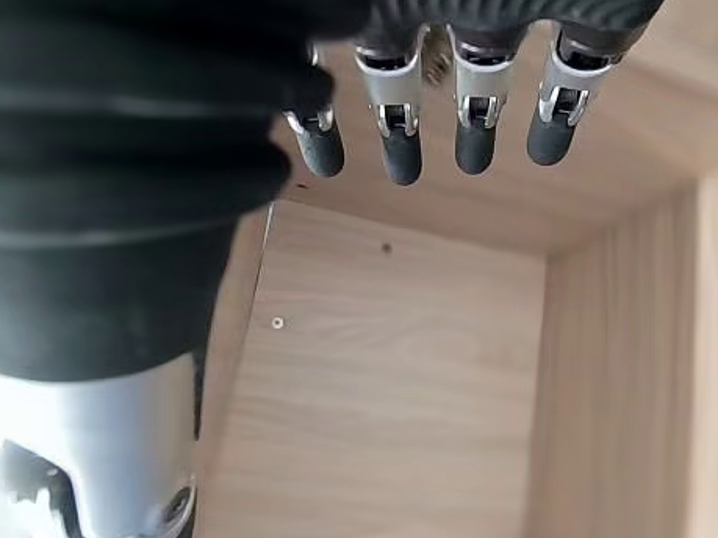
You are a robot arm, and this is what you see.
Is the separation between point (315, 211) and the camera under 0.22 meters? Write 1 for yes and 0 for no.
0
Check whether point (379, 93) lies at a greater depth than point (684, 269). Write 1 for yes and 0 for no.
0
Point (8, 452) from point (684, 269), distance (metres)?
0.432
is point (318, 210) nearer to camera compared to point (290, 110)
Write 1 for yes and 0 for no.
0
